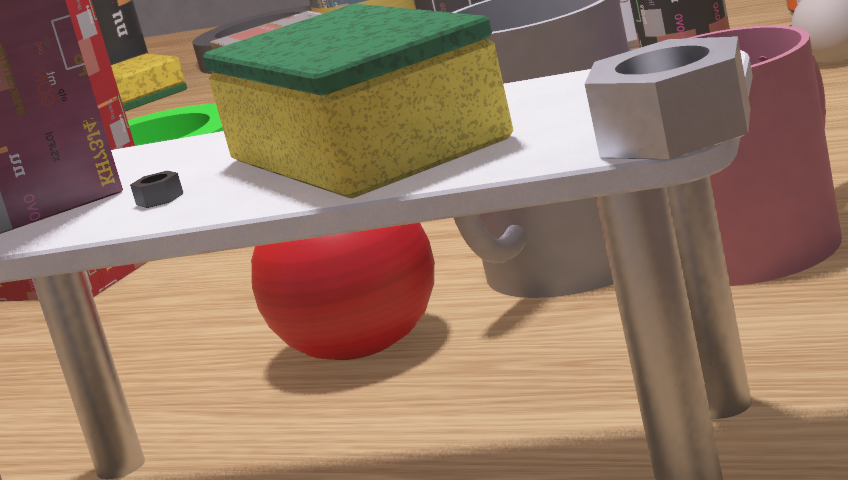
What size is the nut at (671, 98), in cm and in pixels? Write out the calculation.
Physical size ~ 4.0 cm
Edge pixels: (591, 115), (745, 83)
Size in pixels = sqrt((745 - 591)**2 + (115 - 83)**2) = 157 px
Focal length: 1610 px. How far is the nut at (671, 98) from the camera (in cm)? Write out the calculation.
Depth = focal length * physical size / size in pixels = 1610 * 4.0 / 157 = 41.0 cm
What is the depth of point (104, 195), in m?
0.50
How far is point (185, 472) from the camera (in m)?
0.58
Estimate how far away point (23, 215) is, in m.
0.49
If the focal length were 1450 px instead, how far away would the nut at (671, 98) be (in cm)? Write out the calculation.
Depth = focal length * physical size / size in pixels = 1450 * 4.0 / 157 = 36.9 cm
